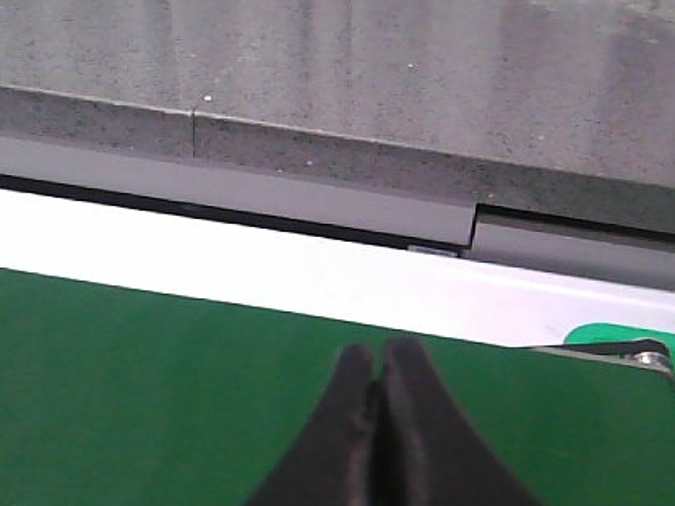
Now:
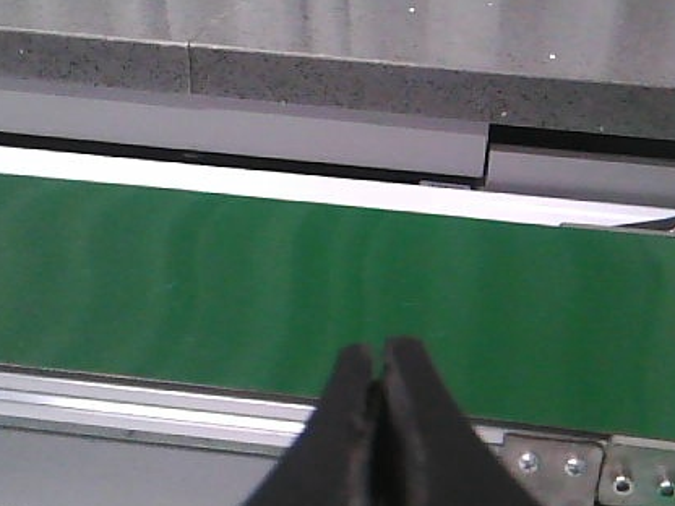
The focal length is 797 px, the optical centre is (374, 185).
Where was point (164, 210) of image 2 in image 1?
[165, 320]
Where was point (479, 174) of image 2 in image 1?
[465, 242]
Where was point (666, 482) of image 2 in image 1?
out of view
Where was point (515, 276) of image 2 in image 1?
[485, 413]
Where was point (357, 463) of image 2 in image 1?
on the gripper
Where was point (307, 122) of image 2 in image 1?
[303, 187]
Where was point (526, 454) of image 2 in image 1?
out of view
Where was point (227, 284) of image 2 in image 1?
[221, 417]
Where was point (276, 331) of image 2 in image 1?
hidden
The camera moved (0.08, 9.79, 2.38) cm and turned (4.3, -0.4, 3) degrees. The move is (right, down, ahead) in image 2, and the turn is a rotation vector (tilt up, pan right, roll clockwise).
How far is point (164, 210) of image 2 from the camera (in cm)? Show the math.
Same point in image 1: (165, 320)
Lens distortion: small
With the camera's turn undone = (165, 320) rotated by (-4.3, 0.4, -3) degrees = (177, 393)
Disparity in y = 393 - 210 = 183 px
Pixels from centre = 393 - 185 = 208 px
Depth = (focal length * move down - pixels from centre * move ahead) / disparity = (797 * 9.79 - 208 * 2.38) / 183 = (7802.63 - 495.04) / 183 = 7307.59 / 183 = 39.9 cm
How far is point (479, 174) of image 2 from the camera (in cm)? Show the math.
Same point in image 1: (465, 242)
Lens distortion: small
With the camera's turn undone = (465, 242) rotated by (-4.3, 0.4, -3) degrees = (476, 298)
Disparity in y = 298 - 174 = 124 px
Pixels from centre = 298 - 185 = 113 px
Depth = (focal length * move down - pixels from centre * move ahead) / disparity = (797 * 9.79 - 113 * 2.38) / 124 = (7802.63 - 268.94) / 124 = 7533.69 / 124 = 60.8 cm
